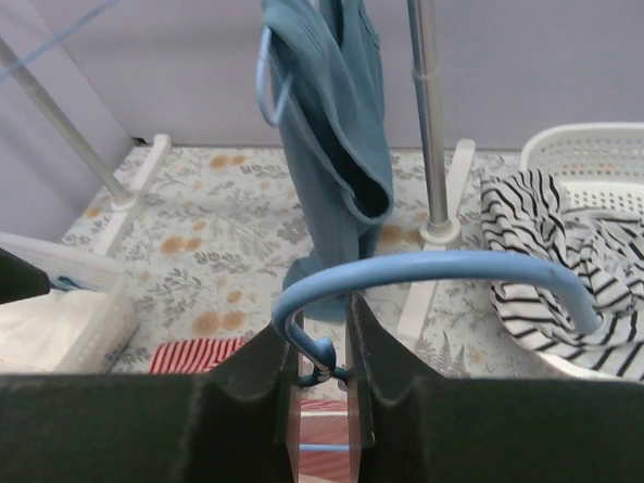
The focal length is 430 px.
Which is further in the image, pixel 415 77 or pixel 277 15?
pixel 415 77

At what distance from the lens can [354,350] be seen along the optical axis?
0.10 metres

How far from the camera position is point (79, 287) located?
64.1 cm

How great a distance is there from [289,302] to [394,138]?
2.310 ft

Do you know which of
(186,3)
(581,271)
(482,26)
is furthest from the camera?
(186,3)

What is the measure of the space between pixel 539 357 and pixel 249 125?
65.1 centimetres

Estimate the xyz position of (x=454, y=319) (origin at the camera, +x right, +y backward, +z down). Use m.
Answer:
(0.162, -0.517, 0.096)

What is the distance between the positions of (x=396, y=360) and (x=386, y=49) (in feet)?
2.07

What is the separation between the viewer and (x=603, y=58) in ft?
1.80

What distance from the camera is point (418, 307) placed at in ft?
1.70

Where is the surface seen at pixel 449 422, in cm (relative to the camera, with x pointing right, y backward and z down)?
(1.0, -3.2, 1.4)

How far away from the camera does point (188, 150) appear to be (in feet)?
2.88

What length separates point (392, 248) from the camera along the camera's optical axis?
1.989ft

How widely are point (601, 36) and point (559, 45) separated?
0.05 m

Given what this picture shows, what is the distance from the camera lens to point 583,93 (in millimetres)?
593

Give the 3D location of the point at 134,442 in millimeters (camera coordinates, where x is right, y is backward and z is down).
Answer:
(-14, -31, 15)

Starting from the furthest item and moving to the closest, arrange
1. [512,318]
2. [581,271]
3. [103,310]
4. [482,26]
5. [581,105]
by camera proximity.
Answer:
[581,105], [482,26], [103,310], [581,271], [512,318]

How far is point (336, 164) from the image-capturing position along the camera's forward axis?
1.206 feet

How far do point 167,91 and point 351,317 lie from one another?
0.83m

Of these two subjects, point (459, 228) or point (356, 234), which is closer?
point (356, 234)

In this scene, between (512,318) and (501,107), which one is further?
(501,107)

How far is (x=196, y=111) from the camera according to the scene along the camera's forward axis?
843 millimetres

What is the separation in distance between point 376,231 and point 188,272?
0.30 meters
